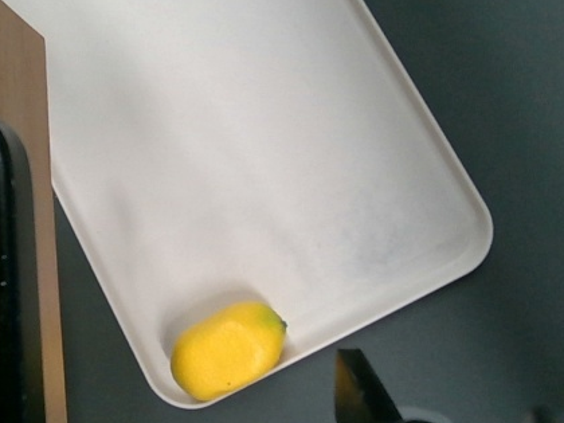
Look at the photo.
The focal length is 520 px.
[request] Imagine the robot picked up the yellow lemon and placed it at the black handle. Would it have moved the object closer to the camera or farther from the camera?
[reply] closer
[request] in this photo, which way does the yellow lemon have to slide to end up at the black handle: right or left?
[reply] left
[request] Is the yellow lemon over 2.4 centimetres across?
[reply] yes
